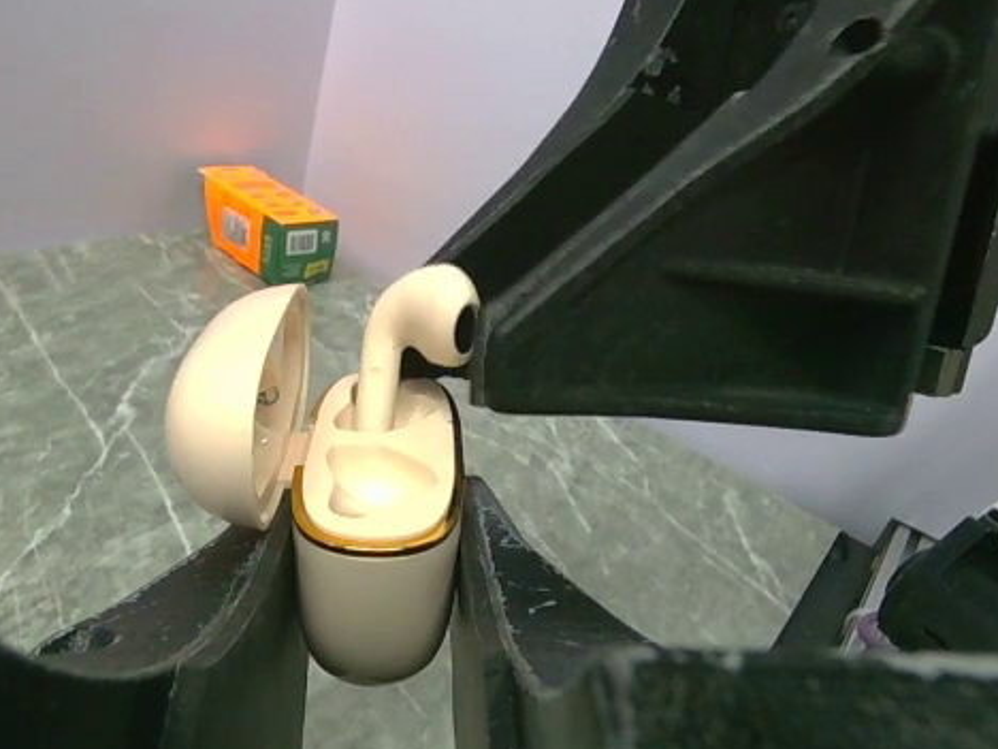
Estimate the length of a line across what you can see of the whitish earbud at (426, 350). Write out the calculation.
Actual size ≈ 1.6 cm
Endpoints: (363, 342), (469, 357)
Size in the image = √((469 - 363)² + (357 - 342)²) = 107 px
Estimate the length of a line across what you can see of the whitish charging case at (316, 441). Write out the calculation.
Actual size ≈ 5.2 cm
Endpoints: (220, 312), (448, 616)
Size in the image = √((448 - 220)² + (616 - 312)²) = 380 px
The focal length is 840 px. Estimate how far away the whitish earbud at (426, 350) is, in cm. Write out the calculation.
Depth = focal length · actual size / size in the image = 840 · 1.6 / 107 = 12.6 cm
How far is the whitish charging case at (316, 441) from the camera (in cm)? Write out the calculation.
Depth = focal length · actual size / size in the image = 840 · 5.2 / 380 = 11.5 cm
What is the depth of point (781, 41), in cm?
16.1
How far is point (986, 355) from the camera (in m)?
0.620
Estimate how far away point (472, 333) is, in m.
0.125
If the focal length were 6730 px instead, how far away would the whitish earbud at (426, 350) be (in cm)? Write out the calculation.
Depth = focal length · actual size / size in the image = 6730 · 1.6 / 107 = 100.6 cm
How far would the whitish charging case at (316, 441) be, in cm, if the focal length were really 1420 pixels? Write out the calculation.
Depth = focal length · actual size / size in the image = 1420 · 5.2 / 380 = 19.4 cm
